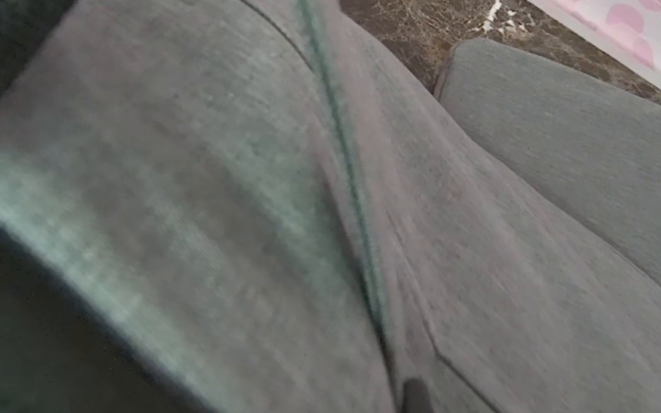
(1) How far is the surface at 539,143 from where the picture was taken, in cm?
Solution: 37.5
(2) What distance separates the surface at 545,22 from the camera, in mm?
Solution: 455
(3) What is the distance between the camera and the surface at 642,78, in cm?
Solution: 43.9
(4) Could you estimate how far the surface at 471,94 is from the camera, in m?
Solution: 0.385
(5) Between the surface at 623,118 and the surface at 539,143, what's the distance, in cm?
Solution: 7.1
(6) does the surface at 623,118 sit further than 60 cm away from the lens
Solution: no
